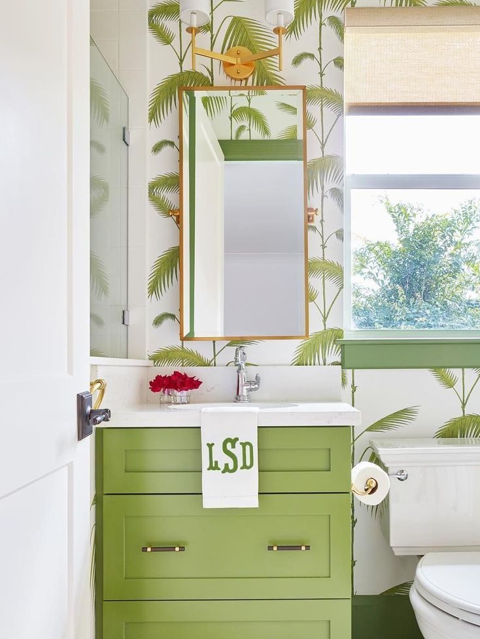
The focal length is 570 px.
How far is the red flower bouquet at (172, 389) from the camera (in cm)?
201.4
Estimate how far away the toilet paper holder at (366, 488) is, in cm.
184.2
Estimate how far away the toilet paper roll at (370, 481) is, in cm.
183.4
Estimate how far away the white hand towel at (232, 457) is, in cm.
162.9
